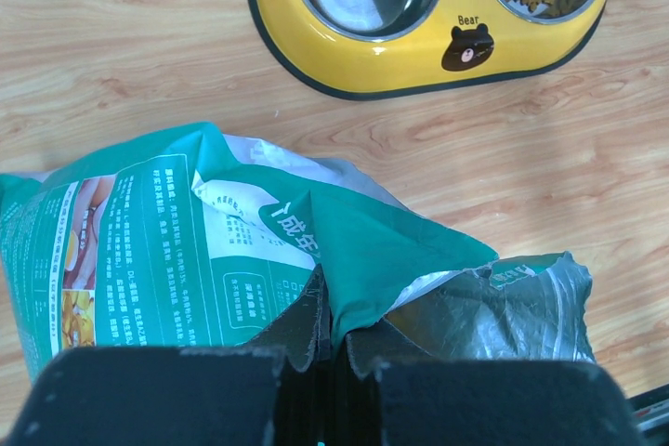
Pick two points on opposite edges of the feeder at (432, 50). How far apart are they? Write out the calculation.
Real size ≈ 32.9 cm
Opposite edges: (269, 50), (580, 50)
Size in the image = 580 - 269 = 311 px
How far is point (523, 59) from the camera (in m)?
0.40
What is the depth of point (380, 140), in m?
0.41
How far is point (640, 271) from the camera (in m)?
0.47
